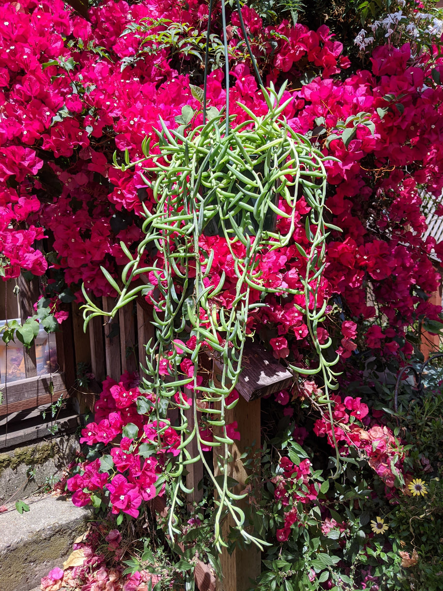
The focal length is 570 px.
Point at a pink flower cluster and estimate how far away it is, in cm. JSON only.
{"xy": [123, 450], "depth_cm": 112.5}
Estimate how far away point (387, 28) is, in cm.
113.2
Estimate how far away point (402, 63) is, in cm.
106.4
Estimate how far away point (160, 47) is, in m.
1.159
